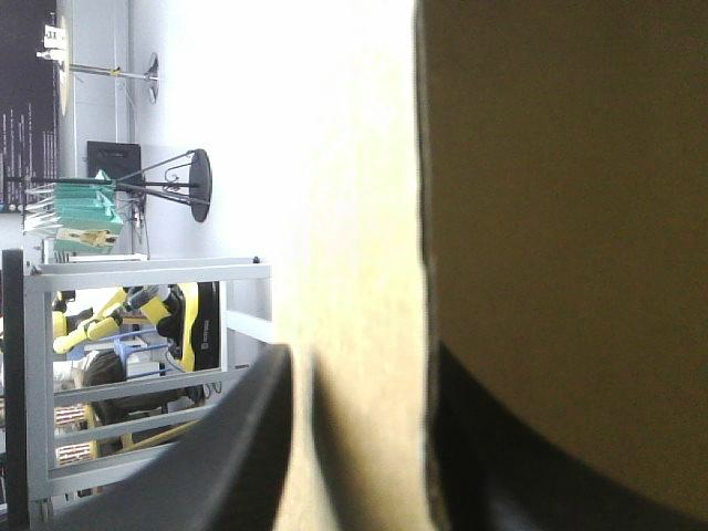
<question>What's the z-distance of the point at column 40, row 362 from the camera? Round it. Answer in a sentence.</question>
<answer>By my estimate, the point at column 40, row 362 is 1.2 metres from the camera.</answer>
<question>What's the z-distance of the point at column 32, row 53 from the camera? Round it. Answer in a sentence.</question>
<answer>By my estimate, the point at column 32, row 53 is 3.4 metres from the camera.</answer>
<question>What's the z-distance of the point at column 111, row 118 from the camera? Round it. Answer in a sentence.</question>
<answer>By my estimate, the point at column 111, row 118 is 3.8 metres from the camera.</answer>
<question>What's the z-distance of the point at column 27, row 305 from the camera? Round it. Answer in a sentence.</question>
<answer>By my estimate, the point at column 27, row 305 is 1.2 metres from the camera.</answer>
